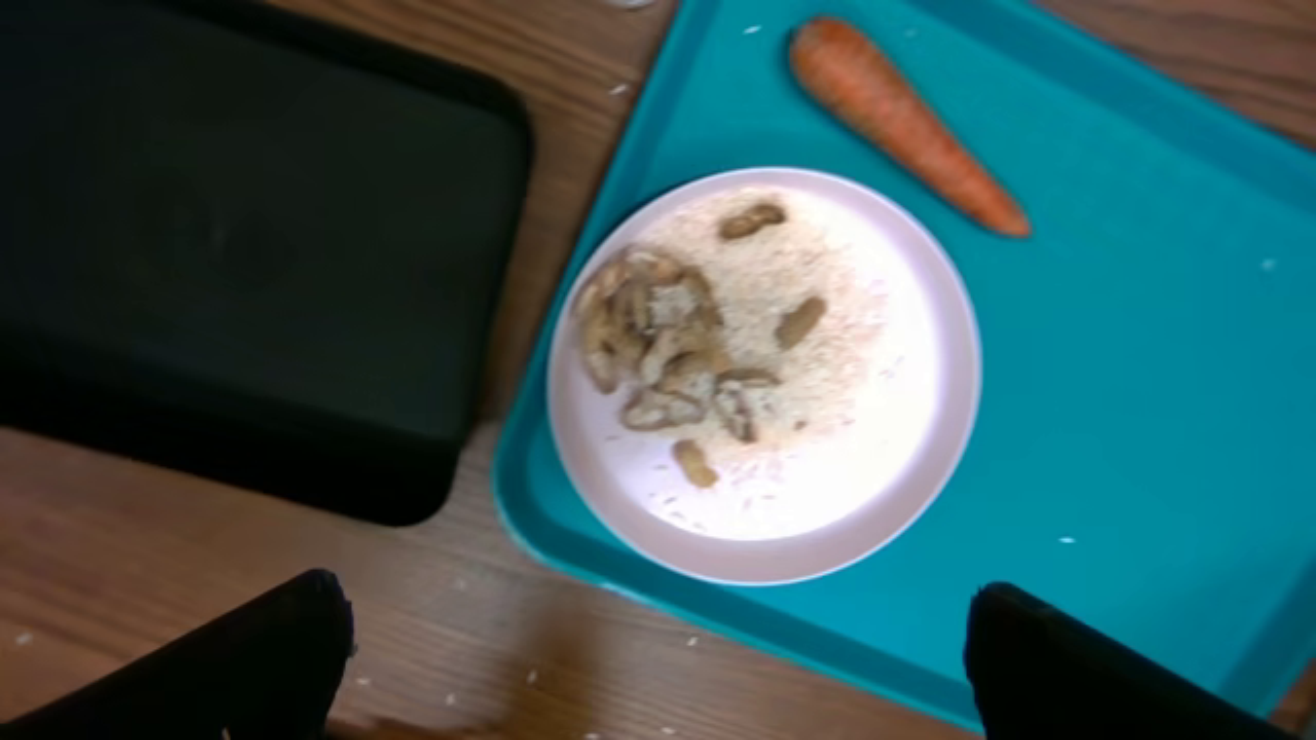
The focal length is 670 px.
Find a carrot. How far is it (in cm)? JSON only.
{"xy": [848, 72], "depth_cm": 25.2}
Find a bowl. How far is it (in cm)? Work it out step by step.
Location: (619, 465)
Edges: (547, 377), (979, 377)
Size in pixels = 979 − 547 = 432 px
True size ≈ 18.6 cm
Depth = focal length × true size / size in pixels = 670 × 18.6 / 432 = 28.8 cm
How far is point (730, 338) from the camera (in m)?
0.29
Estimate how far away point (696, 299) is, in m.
0.28
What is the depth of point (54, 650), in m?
0.33
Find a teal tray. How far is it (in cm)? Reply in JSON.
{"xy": [1125, 502], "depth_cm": 32.5}
